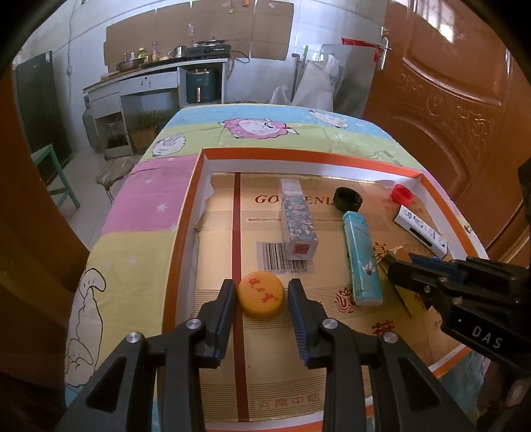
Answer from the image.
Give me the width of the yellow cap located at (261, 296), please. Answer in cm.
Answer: 2.8
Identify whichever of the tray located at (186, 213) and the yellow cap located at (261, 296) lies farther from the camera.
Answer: tray
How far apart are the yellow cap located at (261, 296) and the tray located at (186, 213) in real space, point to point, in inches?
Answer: 3.1
